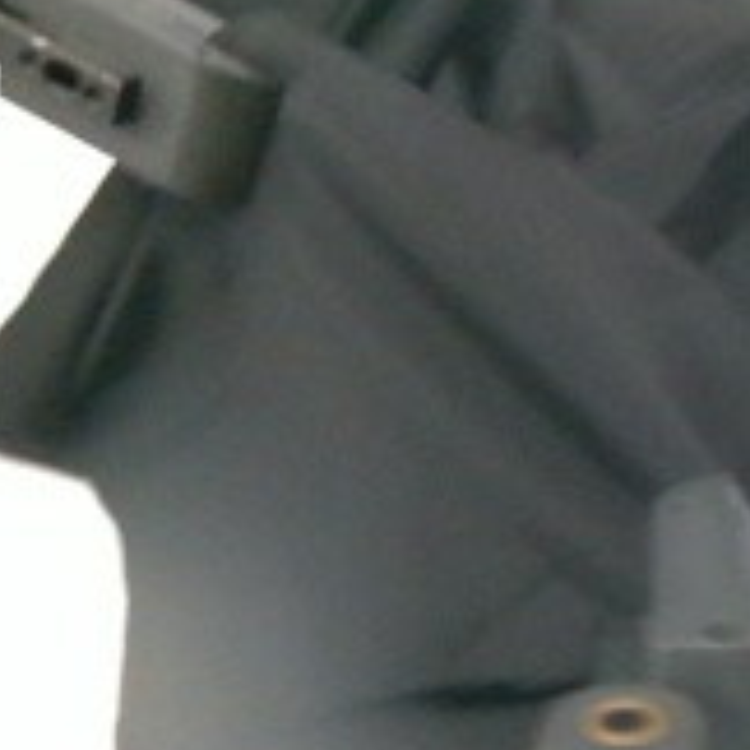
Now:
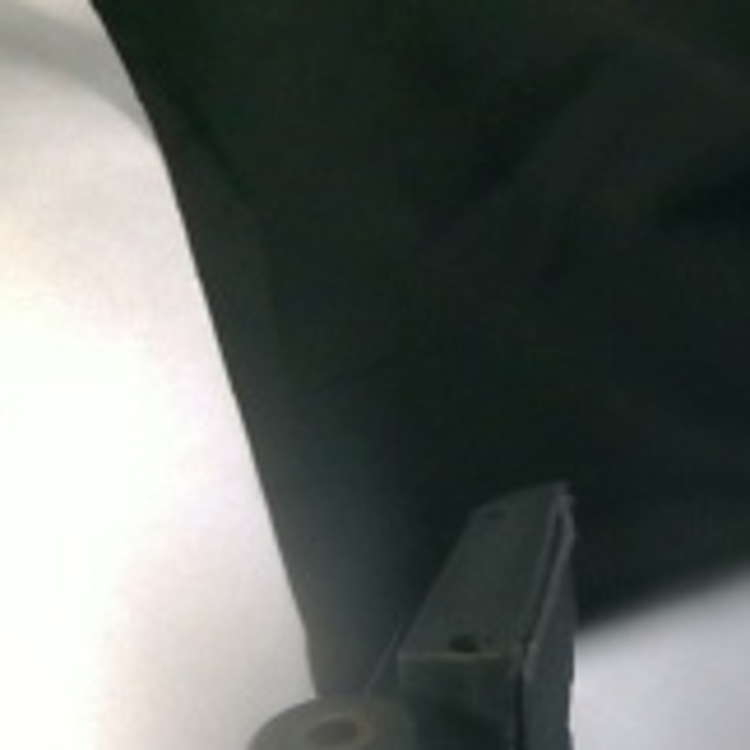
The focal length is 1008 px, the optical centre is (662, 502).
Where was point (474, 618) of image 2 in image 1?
on the gripper
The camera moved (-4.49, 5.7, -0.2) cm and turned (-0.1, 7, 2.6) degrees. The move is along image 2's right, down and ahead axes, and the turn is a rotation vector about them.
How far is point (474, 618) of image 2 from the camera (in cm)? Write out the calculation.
In image 1: it moves with the camera, so can't triangulate
Depth by eye ~ 7.6 cm
